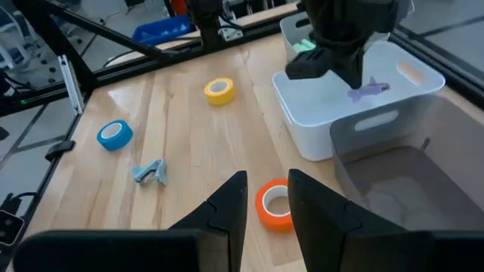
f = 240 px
| grip width for the yellow roll | 5.9 cm |
| the purple staple remover vs the yellow roll farther | the yellow roll |
| est. distance the yellow roll @ (x=219, y=88) to the purple staple remover @ (x=373, y=89) | 28.9 cm |
